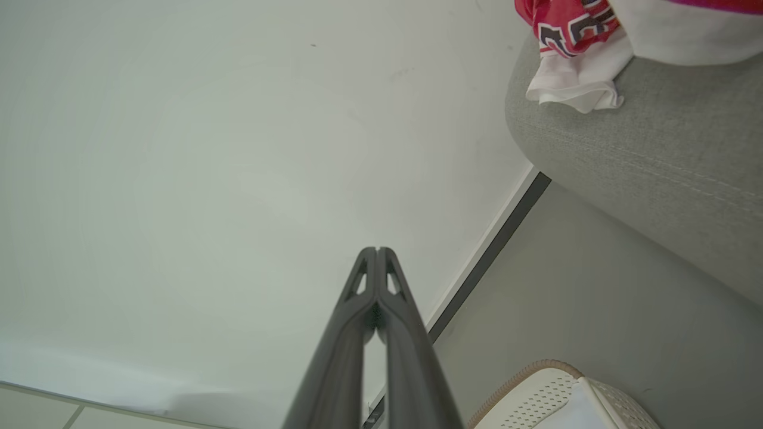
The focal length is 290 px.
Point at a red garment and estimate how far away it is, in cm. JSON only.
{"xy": [573, 22], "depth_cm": 18.2}
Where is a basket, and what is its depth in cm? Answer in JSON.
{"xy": [531, 397], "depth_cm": 45.2}
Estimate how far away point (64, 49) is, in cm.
47.6
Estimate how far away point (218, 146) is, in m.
0.589
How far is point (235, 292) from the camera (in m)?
0.777
